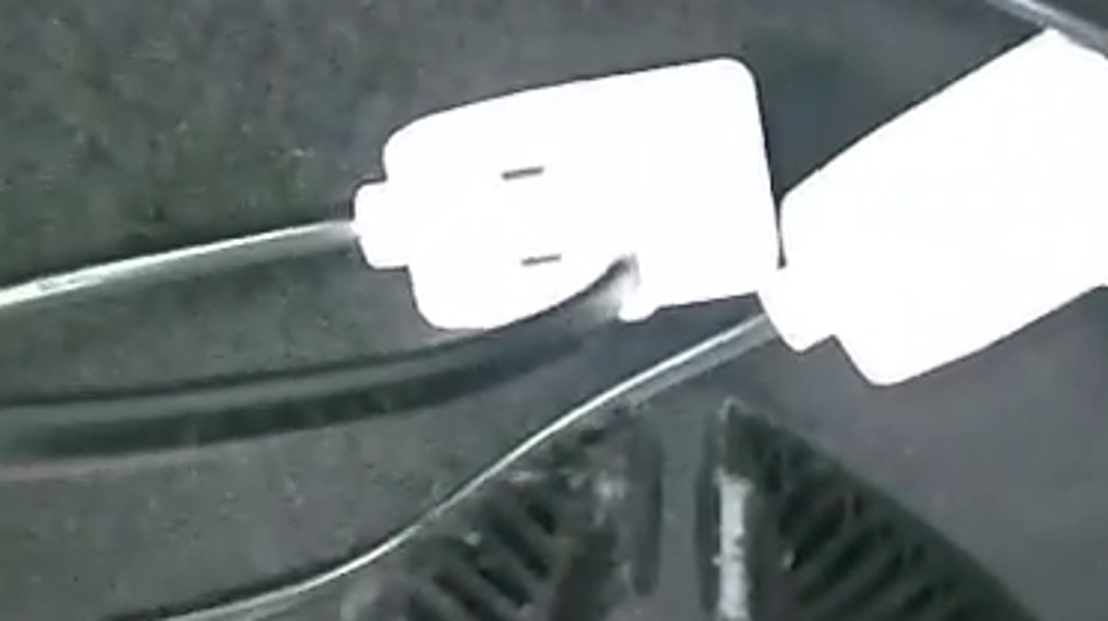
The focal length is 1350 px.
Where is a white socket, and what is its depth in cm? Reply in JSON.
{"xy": [577, 195], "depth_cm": 17.7}
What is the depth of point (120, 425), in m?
0.08
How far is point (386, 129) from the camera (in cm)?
19.2
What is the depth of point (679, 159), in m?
0.18
